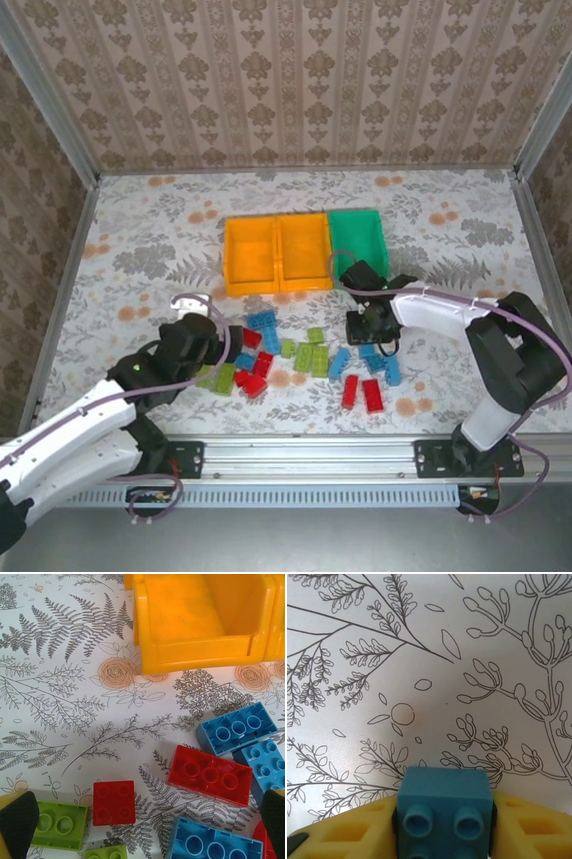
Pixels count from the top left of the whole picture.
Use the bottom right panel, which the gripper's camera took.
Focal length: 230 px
What depth would a depth sensor at the camera report for the blue lego located at (444,795)?
7.5 cm
What depth would a depth sensor at the camera report for the surface at (320,722)?
9.4 cm
What depth would a depth sensor at the camera report for the surface at (324,759)?
9.9 cm
What depth would a depth sensor at the camera report for the surface at (445,835)?
7.8 cm
What depth would a depth sensor at the camera report for the surface at (290,584)?
8.2 cm
What depth would a depth sensor at the camera report for the surface at (319,661)?
8.8 cm
Say the depth of the surface at (350,647).
8.5 cm
Please tell me the depth of the surface at (478,748) as seen from the camera.
8.9 cm
